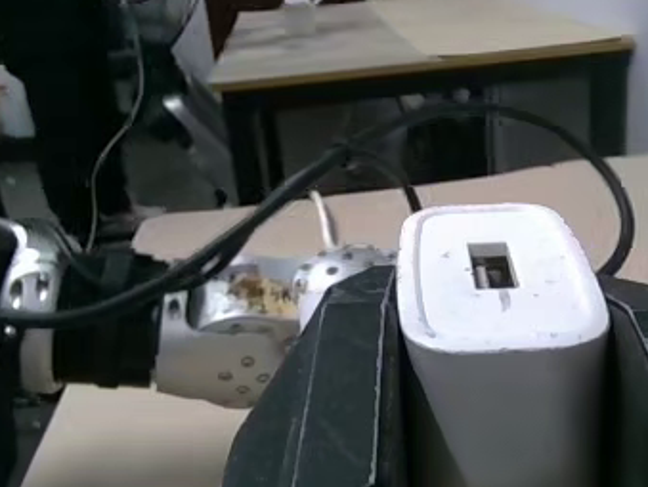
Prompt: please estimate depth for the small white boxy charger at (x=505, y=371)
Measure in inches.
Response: 2.9

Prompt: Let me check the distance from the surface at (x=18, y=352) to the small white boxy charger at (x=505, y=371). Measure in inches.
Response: 11.2

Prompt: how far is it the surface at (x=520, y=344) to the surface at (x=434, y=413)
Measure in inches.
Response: 0.4

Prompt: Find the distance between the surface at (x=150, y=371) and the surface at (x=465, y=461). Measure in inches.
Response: 10.8

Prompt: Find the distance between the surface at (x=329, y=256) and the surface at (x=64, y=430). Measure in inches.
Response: 8.0

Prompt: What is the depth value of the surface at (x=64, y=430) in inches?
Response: 17.4

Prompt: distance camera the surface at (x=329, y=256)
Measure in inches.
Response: 13.3

